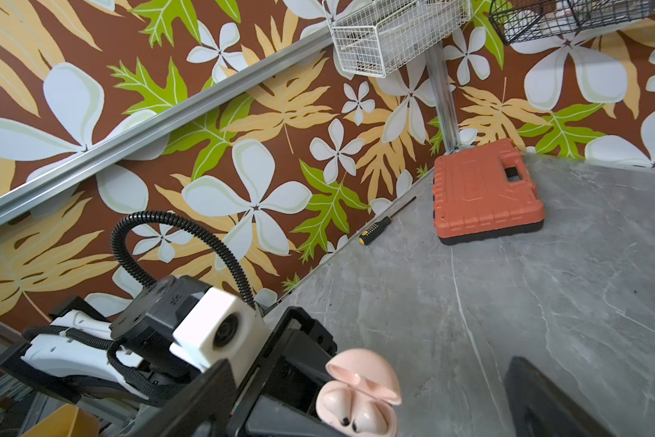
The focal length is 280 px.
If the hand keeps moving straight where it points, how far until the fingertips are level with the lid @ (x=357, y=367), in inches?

1.8 in ahead.

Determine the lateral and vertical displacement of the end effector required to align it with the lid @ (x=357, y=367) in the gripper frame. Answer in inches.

Move the gripper 0.2 in left and 2.2 in down.

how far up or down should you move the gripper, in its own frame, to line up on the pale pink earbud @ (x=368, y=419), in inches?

It's 2.8 in down.

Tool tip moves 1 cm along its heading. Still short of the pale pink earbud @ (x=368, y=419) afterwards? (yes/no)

Yes.

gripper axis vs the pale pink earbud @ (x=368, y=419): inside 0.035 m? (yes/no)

No.

